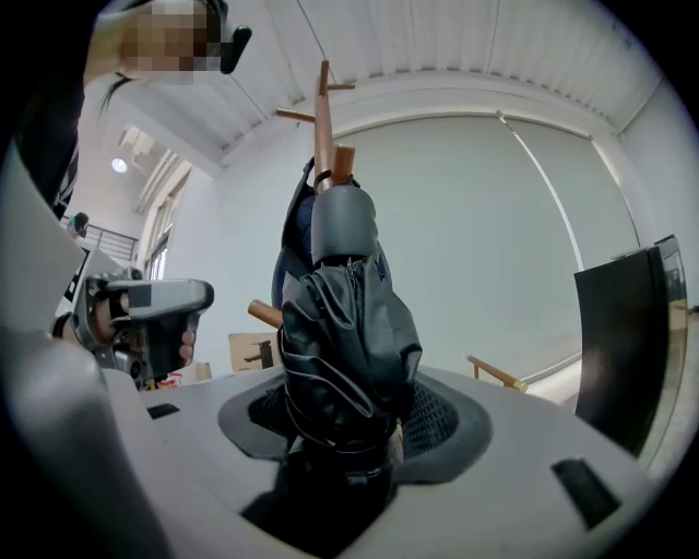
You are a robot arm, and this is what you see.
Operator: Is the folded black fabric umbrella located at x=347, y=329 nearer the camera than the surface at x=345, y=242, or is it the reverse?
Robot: the folded black fabric umbrella located at x=347, y=329
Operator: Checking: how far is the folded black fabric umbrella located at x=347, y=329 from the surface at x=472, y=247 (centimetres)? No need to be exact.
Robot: approximately 107cm
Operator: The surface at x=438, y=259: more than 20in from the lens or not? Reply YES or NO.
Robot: YES
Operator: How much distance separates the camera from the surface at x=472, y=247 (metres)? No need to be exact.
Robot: approximately 0.84m
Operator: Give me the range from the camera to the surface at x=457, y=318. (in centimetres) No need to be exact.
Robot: approximately 81cm
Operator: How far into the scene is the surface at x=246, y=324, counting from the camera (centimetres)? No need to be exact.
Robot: approximately 94cm
